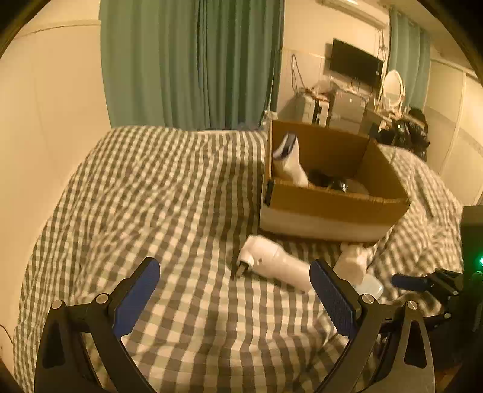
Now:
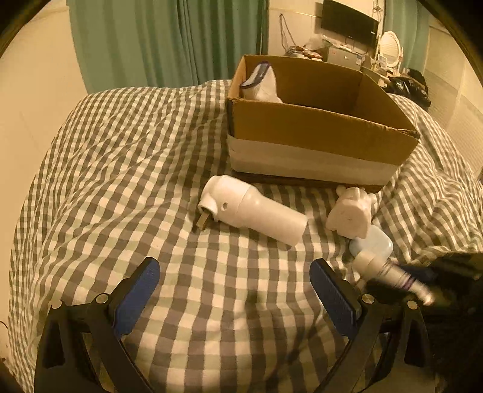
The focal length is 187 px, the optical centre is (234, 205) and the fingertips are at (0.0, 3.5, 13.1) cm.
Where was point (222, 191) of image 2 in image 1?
[258, 250]
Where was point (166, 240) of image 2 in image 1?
[214, 286]
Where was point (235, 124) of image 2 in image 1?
[271, 198]
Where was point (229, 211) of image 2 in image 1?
[262, 265]
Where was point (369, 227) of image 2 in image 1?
[364, 276]
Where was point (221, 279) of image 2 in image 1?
[256, 315]
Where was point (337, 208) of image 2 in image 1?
[340, 263]
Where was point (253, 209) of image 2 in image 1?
[281, 264]
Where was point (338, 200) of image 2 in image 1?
[342, 256]
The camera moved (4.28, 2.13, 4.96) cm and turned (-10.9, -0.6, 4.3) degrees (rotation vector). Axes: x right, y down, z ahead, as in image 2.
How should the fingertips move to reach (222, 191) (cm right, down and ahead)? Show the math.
Match in image 1: (258, 250)
Lens distortion: small
Without the rotation = (258, 250) rotated by (10.9, 0.6, -4.3) degrees = (261, 212)
Disparity in x = 261 - 222 = 39 px
Pixels from centre = 261 - 234 = 27 px
Depth = (focal length * move right - pixels from centre * move ahead) / disparity = (187 * 4.28 - 27 * 4.96) / 39 = (800.36 - 133.92) / 39 = 666.44 / 39 = 17.1 cm
Right of the camera = (x - centre x) * depth / focal length = (222 - 234) * 17.1 / 187 = -1.1 cm
Down from the camera = (y - centre y) * depth / focal length = (191 - 205) * 17.1 / 187 = -1.3 cm
Offset = (right, down, depth) - fingertips = (-1.1, -1.3, 17.1) - (0.0, 3.5, 13.1) = (-1.1, -4.8, 4.0) cm
If I closed now, would that point be between the fingertips? no
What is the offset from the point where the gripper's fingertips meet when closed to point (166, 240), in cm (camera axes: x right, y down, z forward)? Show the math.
Match in image 1: (214, 286)
Lens distortion: small
Without the rotation = (214, 286) rotated by (10.9, 0.6, -4.3) degrees = (222, 248)
Disparity in x = 222 - 166 = 56 px
Pixels from centre = 222 - 234 = -12 px
Depth = (focal length * move right - pixels from centre * move ahead) / disparity = (187 * 4.28 - (-12) * 4.96) / 56 = (800.36 - (-59.52)) / 56 = 859.88 / 56 = 15.4 cm
Right of the camera ≈ -5.9 cm
Down from the camera ≈ 3.1 cm
Offset = (right, down, depth) - fingertips = (-5.9, 3.1, 15.4) - (0.0, 3.5, 13.1) = (-5.9, -0.4, 2.3) cm
If I closed now, would that point be between the fingertips? no
